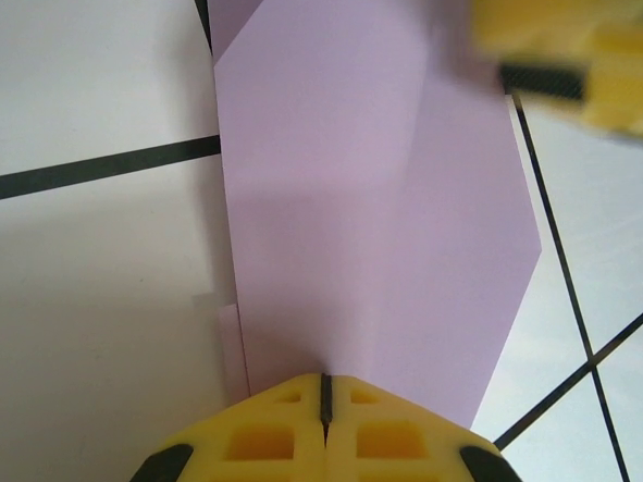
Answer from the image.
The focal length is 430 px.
Question: What's the z-distance of the lavender paper at pixel (376, 217) from the camera? Spell it out.
Answer: four inches

Question: Say how far the spot at (563, 318) is from the lavender paper at pixel (376, 217). Spell it out.
Answer: three inches

Question: Which is farther out, the spot at (211, 150) or the spot at (563, 318)?
Answer: the spot at (563, 318)

Question: I want to know how far the spot at (348, 96) is from the camera. Spell it out.
Answer: four inches

Question: What is the depth value of the spot at (47, 435)? Spell it out.
Answer: three inches

Question: how far away is the spot at (478, 62) from the camera in this shot
Spell it out.
Answer: five inches

